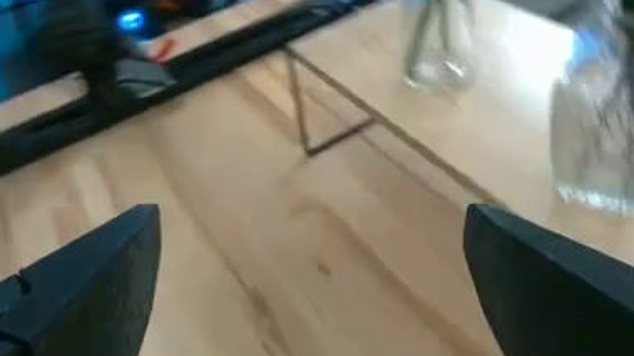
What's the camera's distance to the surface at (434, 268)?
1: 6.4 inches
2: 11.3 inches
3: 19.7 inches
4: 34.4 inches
3
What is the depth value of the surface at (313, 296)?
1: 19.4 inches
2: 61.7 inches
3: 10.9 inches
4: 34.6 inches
1
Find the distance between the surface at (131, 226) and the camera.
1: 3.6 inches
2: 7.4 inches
1
